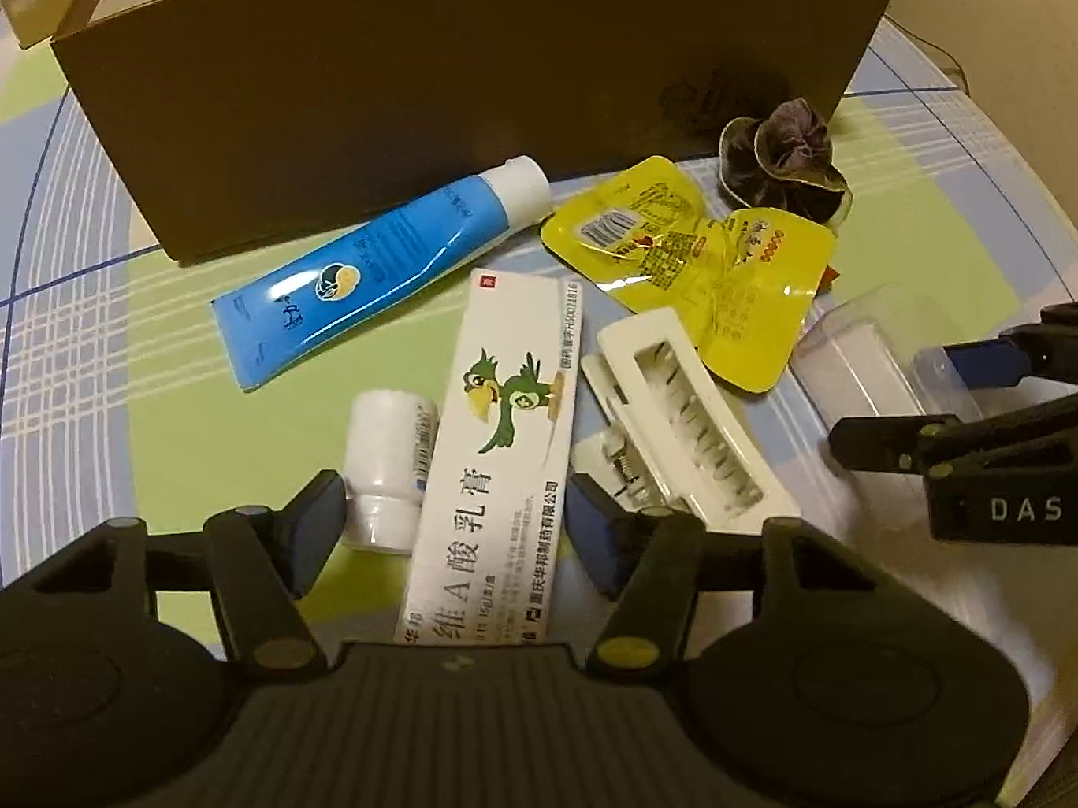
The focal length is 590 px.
Sweeping the blue toothpaste tube closer to the yellow sachet located at (x=741, y=277): fingers go on which side of the blue toothpaste tube, right or left, in the camera view?
Answer:
left
Were the wrist camera rolled upside down about its lens axis, would the yellow sachet located at (x=741, y=277) show up to the left or right of the blue toothpaste tube?
Answer:
left
